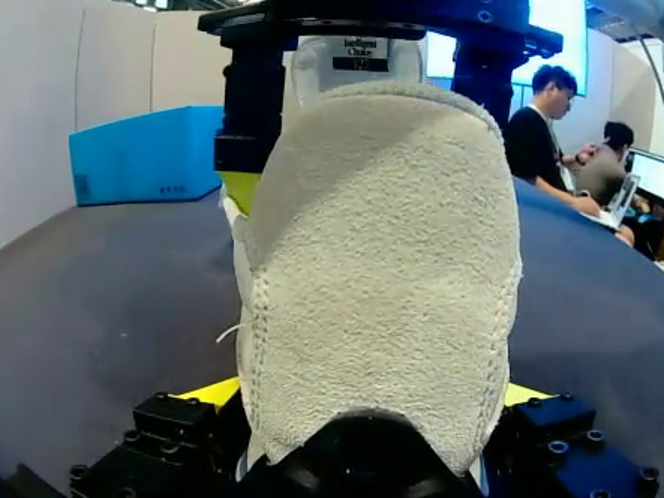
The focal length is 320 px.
Between the spot at [585, 237] and the spot at [152, 318], which is further from where the shot was taken?
The spot at [585, 237]
Between the spot at [269, 315] and the spot at [194, 68], which is further from where the shot was taken?
The spot at [194, 68]
Between the spot at [396, 320] and the spot at [233, 129], which is further from where the shot was taken?
The spot at [233, 129]
how far away is the spot at [209, 392] from the camera in this shot
~3.5in
how far away is the spot at [269, 315] from the spot at [396, 320]
~1.1in
how far away is the spot at [233, 129] from the spot at [585, 237]
~17.1in
In the actual world, the spot at [194, 68] is how far from the spot at [152, 318]?
~107.4in
